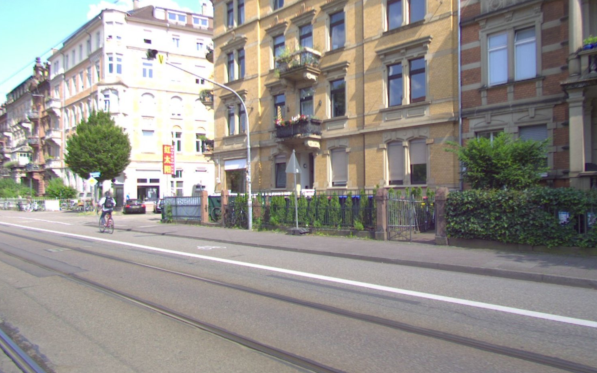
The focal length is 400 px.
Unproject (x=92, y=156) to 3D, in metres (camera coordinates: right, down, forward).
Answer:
(-17.65, -2.52, 35.93)

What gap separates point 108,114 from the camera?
37622 mm

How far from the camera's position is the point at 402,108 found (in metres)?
18.3

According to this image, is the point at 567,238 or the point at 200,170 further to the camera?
the point at 200,170

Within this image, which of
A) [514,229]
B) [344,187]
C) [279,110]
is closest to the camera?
[514,229]

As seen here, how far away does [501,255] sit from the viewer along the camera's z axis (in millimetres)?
9181

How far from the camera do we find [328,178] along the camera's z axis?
21834mm

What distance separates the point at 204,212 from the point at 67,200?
3198cm

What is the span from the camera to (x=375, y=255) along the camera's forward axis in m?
9.92

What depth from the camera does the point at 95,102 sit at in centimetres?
4544

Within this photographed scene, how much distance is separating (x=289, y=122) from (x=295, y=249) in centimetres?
1357

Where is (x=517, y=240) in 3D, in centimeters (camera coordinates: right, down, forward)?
(531, 128, 943)

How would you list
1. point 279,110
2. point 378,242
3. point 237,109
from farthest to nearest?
point 237,109 > point 279,110 > point 378,242

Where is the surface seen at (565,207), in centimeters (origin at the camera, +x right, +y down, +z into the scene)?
(607, 46, 877)

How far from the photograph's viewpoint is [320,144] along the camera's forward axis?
22.2 meters

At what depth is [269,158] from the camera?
25.2 meters

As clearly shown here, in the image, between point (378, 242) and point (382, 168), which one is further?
point (382, 168)

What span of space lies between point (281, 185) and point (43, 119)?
164 feet

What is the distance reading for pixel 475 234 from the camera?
10130 millimetres

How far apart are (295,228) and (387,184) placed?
6.13 metres

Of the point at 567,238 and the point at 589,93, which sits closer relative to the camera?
the point at 567,238

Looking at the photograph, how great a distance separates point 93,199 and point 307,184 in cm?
3146

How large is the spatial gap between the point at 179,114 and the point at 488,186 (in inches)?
1541
